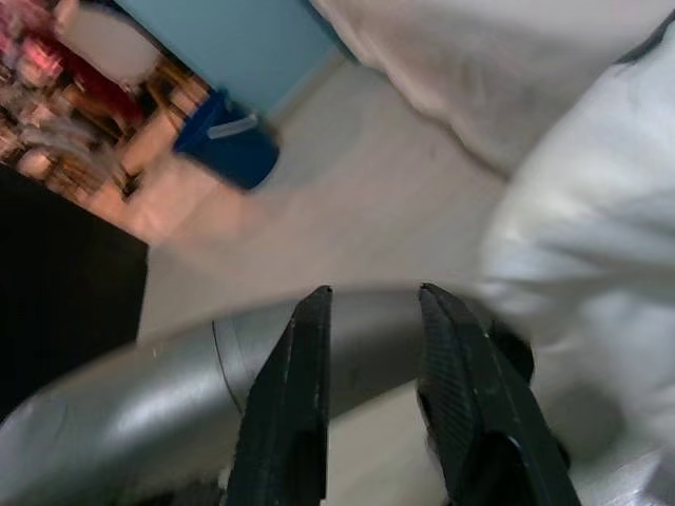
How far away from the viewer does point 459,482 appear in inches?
2.77

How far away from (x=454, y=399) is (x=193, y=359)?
8.03 inches

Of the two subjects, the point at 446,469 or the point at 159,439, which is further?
the point at 159,439

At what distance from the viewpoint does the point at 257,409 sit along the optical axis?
0.07 metres

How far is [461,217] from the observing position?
82.8cm

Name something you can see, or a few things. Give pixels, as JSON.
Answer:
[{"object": "blanket", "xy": [592, 265]}, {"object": "blue bin", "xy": [227, 147]}]

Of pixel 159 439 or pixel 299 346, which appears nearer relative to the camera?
pixel 299 346

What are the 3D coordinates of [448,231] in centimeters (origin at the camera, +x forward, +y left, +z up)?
(83.2, -21.8, 3.5)

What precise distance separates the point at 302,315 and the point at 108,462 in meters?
0.20

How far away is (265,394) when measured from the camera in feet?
0.25

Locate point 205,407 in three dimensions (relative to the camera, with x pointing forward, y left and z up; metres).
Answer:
(0.238, 0.073, -0.088)

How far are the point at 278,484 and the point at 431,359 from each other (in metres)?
0.04

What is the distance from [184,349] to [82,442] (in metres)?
0.07

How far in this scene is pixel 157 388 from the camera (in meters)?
0.24

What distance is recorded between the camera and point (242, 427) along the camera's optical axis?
71 millimetres

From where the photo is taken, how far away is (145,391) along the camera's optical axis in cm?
23.8

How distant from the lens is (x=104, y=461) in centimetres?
22.5

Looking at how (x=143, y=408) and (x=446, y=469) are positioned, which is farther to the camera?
(x=143, y=408)
